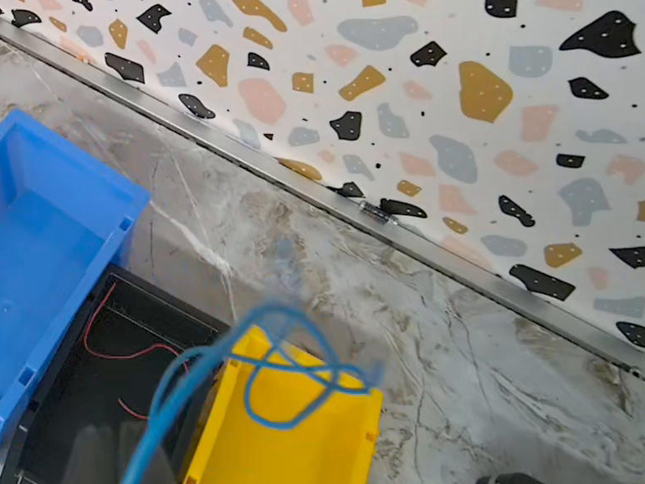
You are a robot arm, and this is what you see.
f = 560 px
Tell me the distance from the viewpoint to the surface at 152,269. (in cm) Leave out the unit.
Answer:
56.3
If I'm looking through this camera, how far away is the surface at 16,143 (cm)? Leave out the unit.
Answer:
46.8
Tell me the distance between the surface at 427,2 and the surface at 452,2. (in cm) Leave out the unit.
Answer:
1.7
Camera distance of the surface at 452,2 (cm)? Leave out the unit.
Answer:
47.6
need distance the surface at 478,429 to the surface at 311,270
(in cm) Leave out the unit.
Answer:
18.9
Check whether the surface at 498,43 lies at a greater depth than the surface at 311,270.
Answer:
No.
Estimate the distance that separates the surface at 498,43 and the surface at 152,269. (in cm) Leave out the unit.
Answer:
35.2
